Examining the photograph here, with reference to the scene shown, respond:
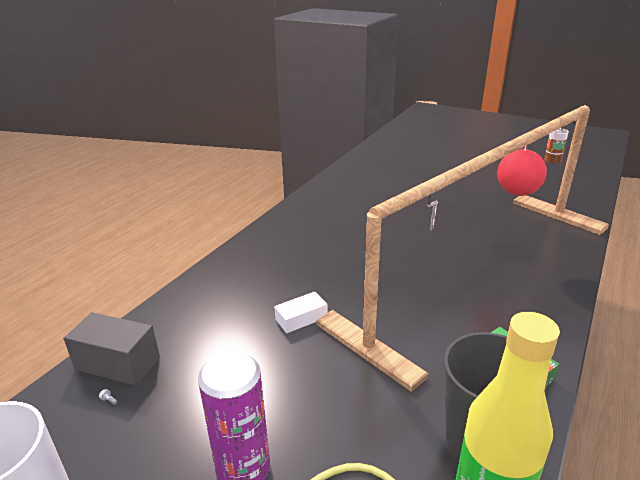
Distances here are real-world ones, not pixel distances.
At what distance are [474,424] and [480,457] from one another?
0.080 ft

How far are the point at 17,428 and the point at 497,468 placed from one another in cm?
41.7

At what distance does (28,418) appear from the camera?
46.9 centimetres

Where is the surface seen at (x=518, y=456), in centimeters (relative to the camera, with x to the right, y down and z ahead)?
(13.8, 15.1, 36.5)

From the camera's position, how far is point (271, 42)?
2.678 meters

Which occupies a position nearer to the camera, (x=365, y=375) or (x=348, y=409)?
(x=348, y=409)

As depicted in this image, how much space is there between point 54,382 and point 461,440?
463 millimetres

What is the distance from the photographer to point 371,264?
0.577m

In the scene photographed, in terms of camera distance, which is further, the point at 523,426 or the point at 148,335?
the point at 148,335

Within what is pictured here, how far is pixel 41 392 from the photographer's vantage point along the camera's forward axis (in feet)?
1.981

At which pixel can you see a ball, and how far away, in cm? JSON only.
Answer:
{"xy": [522, 172], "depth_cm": 72.8}

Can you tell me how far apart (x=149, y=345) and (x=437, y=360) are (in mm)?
347

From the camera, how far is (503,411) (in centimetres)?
36.3

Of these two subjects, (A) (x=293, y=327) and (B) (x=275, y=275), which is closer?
(A) (x=293, y=327)

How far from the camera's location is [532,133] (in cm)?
73.2

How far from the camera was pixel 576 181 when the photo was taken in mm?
1060

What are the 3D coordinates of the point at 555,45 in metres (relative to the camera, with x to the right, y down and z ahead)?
(1.074, -0.887, 2.390)

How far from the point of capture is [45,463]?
437mm

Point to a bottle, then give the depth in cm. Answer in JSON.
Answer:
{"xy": [513, 408], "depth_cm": 35.9}
